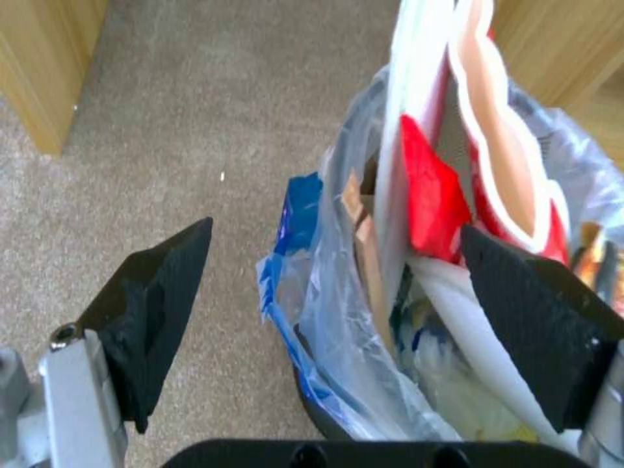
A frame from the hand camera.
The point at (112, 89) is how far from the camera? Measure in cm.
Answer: 48.0 cm
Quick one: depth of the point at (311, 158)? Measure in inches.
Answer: 20.2 in
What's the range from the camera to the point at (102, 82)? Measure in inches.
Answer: 19.0 in
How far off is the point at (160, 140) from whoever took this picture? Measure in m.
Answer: 0.466 m
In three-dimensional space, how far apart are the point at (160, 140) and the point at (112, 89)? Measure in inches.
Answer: 4.1 in
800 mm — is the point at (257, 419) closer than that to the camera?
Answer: yep
